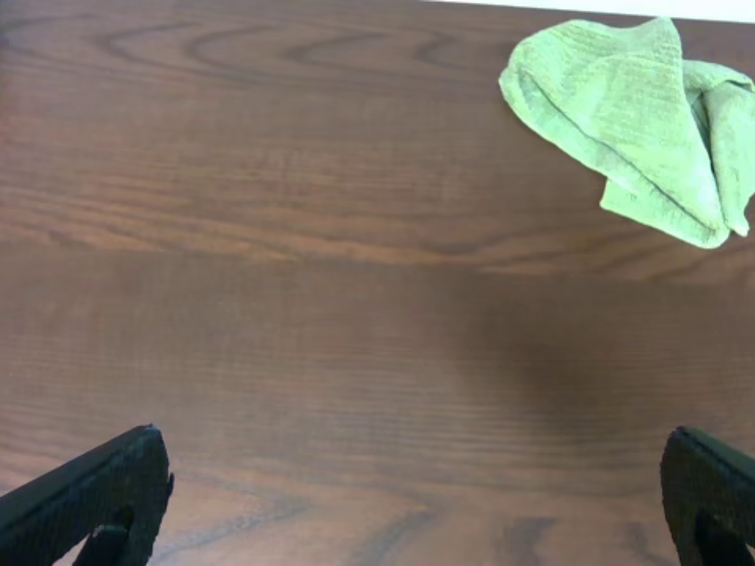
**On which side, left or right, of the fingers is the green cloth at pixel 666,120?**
Right

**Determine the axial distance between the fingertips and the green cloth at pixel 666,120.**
About 37.2 centimetres

